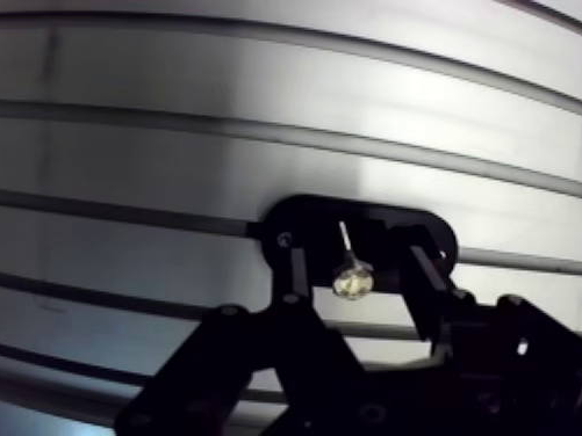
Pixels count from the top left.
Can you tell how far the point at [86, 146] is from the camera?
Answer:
21.0 centimetres
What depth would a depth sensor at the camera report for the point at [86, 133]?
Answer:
20.9 centimetres
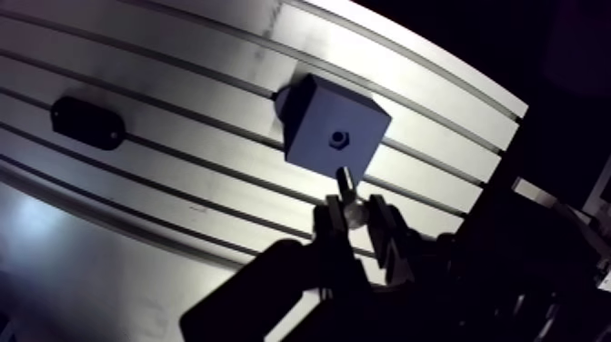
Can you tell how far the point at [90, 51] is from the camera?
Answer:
32.3 centimetres
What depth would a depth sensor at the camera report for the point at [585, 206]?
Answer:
159.2 centimetres
